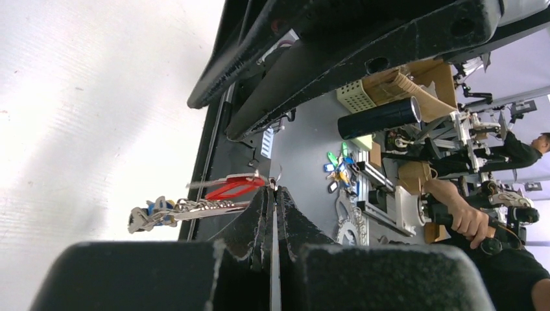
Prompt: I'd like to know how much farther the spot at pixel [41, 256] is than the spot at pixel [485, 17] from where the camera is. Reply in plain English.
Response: Just about 6.6in.

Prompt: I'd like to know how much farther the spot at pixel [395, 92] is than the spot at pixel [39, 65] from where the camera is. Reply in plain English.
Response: Just about 17.9in.

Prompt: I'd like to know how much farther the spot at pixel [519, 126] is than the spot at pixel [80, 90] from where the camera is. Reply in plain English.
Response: Just about 133.9in.

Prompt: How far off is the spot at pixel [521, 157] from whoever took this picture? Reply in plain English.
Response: Roughly 127.8in.

